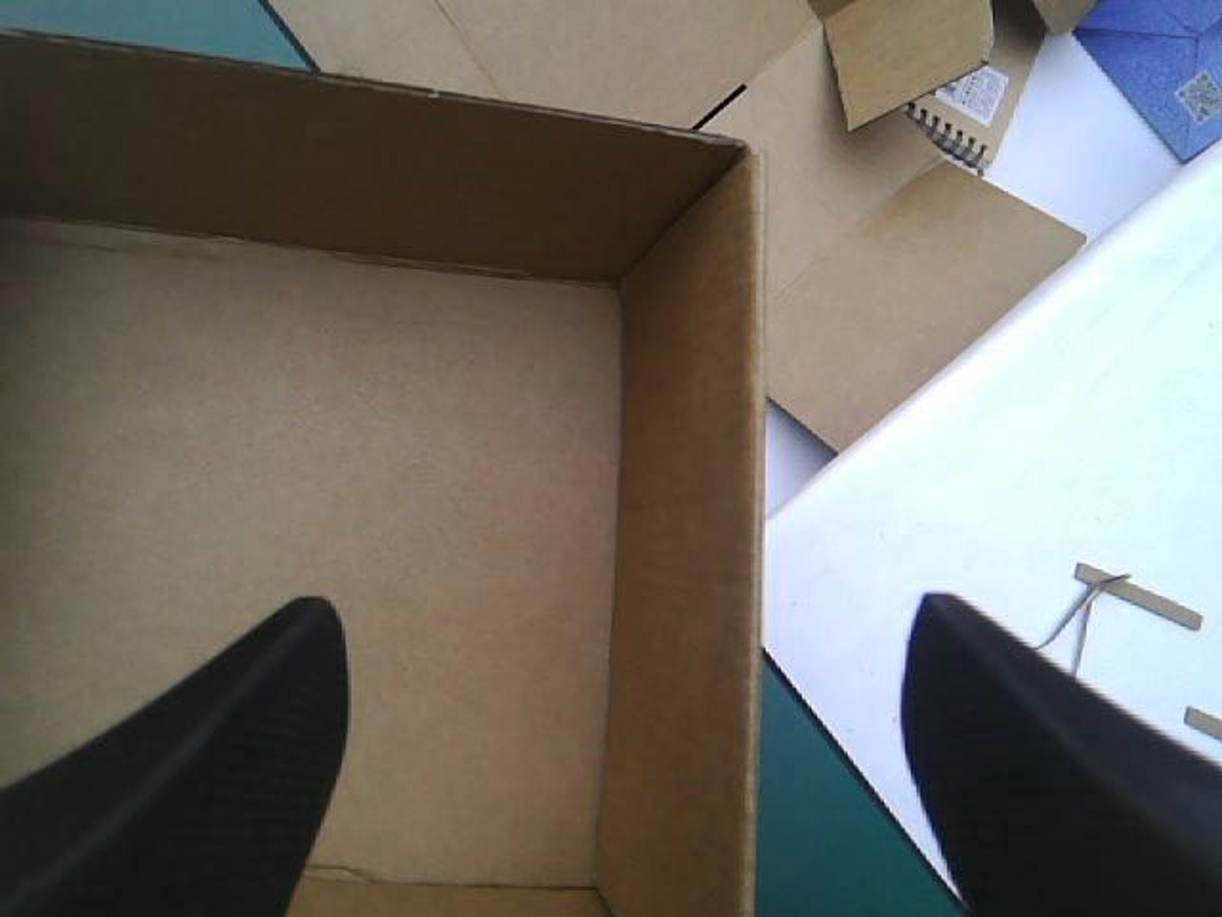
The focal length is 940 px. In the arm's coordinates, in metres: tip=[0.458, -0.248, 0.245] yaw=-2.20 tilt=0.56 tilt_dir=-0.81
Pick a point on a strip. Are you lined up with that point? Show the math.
Strip: pixel (1089, 574)
Where the gripper would land: (545, 620)
Gap right in the image ≈ 0.199 m
Gap up in the image ≈ 0.020 m
Image right, in the arm's axes = (cos(yaw), sin(yaw)) = (cos(-2.20), sin(-2.20)) = (-0.589, -0.808)
Image up, in the arm's axes = (-sin(yaw), cos(yaw)) = (0.808, -0.589)
Move = gap right × image right + gap up × image up = 0.199 × (-0.589, -0.808) + 0.020 × (0.808, -0.589) = (-0.101, -0.173) m
Target = tip + move = (0.458, -0.248) + (-0.101, -0.173) = (0.357, -0.421) m
Length of the move = √((-0.101)² + (-0.173)²) = 0.200 m
Lined up (within 0.02 m)? 0.200 ≥ 0.02, so no
